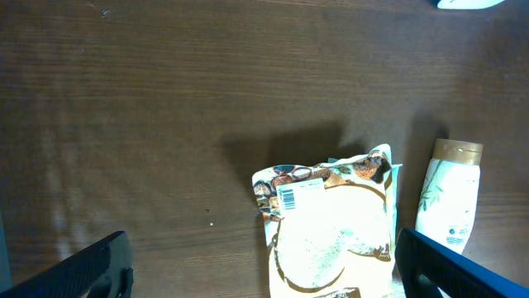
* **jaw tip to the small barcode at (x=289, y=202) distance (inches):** 7
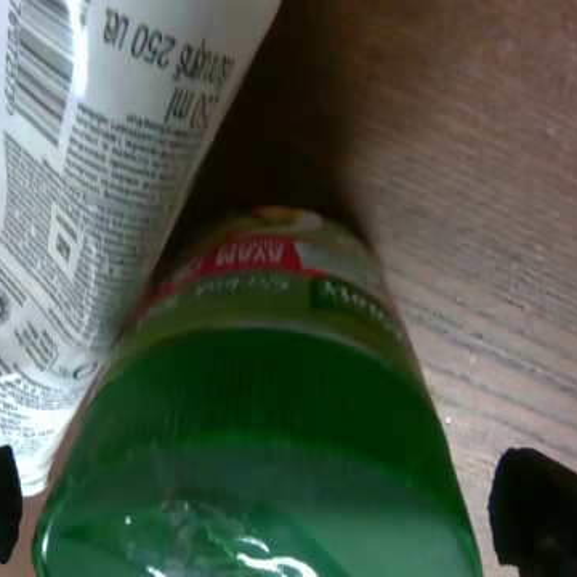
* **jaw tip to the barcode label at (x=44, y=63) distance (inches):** 3
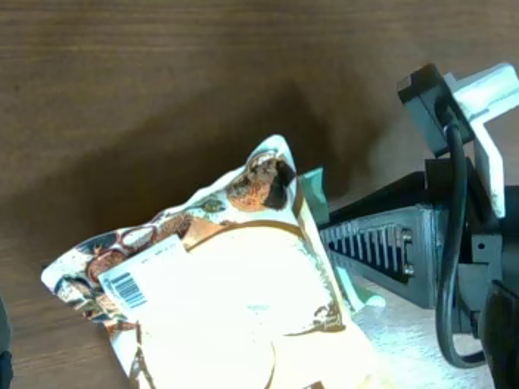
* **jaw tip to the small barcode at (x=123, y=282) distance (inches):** 7
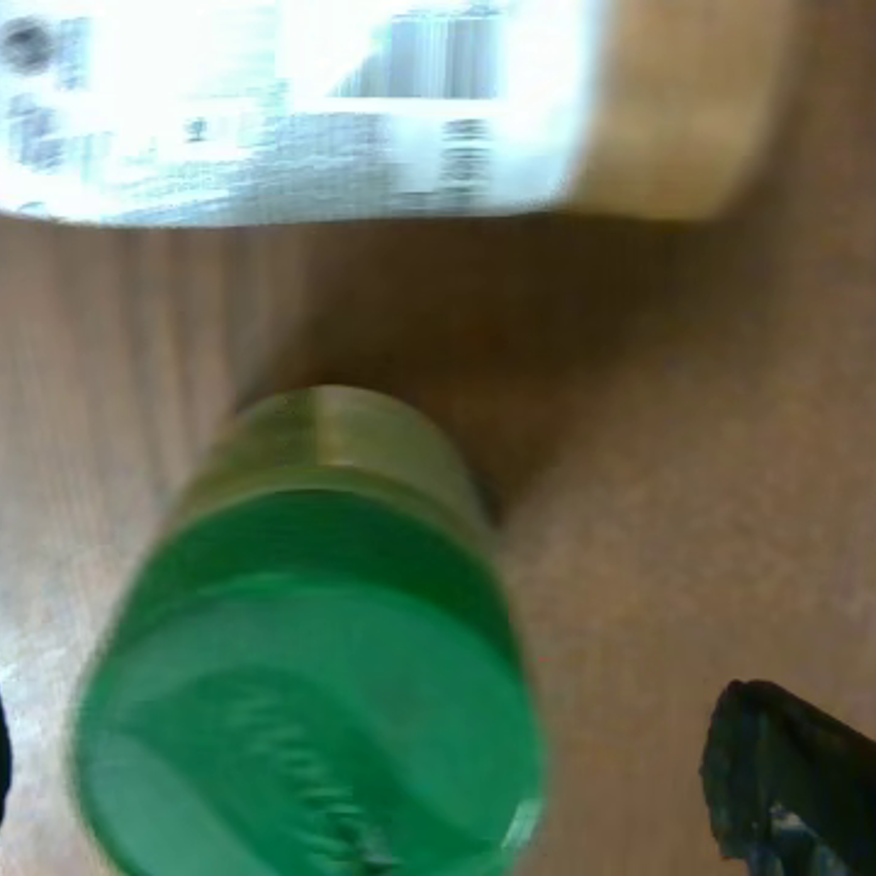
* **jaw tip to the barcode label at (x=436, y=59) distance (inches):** 4
